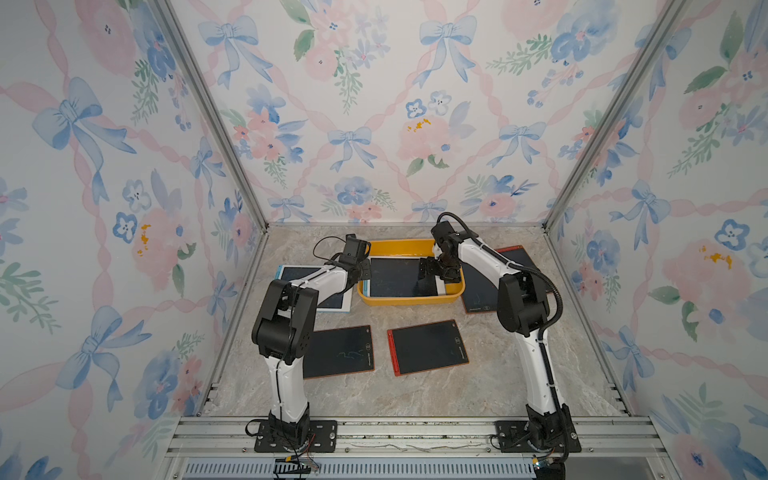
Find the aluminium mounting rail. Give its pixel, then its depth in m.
(359, 438), 0.768 m
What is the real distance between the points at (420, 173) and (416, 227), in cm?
23.1
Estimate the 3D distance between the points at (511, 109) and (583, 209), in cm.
45.2
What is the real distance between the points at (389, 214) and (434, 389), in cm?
68.6
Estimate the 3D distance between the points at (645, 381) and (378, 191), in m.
0.998
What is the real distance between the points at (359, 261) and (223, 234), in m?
0.500
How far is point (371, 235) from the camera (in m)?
1.196
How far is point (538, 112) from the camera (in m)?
0.913
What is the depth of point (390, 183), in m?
1.115
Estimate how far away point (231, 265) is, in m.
1.054
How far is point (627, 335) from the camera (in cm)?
85.8
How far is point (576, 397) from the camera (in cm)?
82.1
